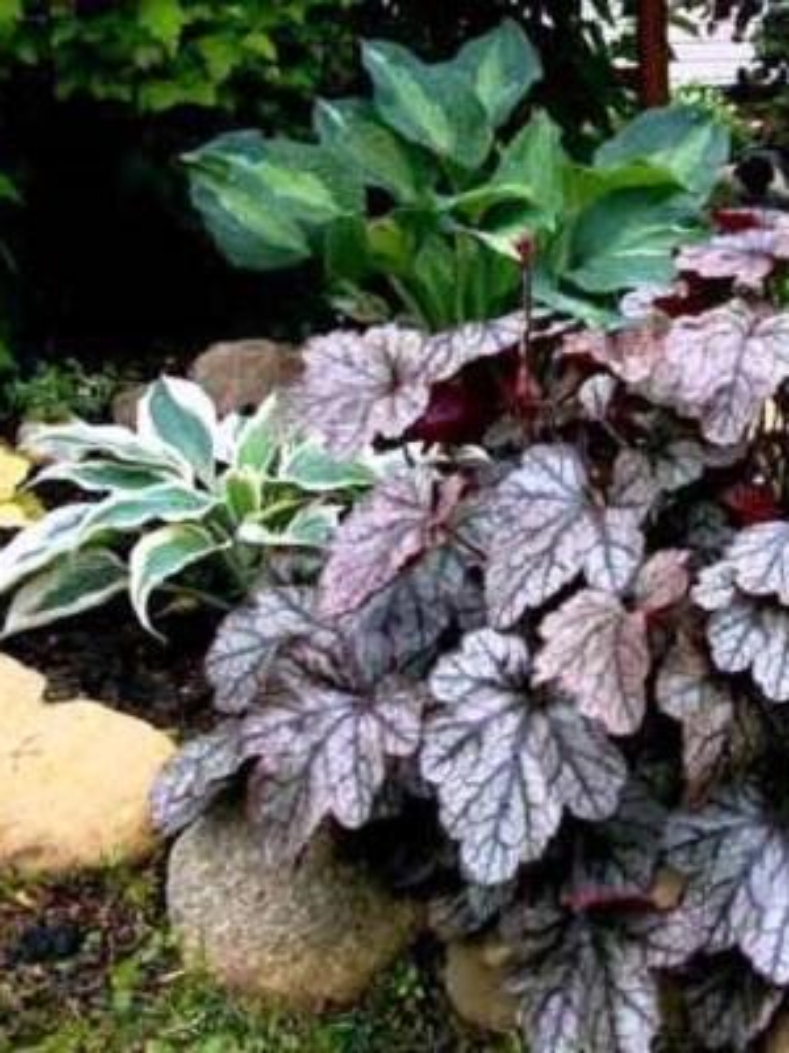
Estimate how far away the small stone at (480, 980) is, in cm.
250.6
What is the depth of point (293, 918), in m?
2.60
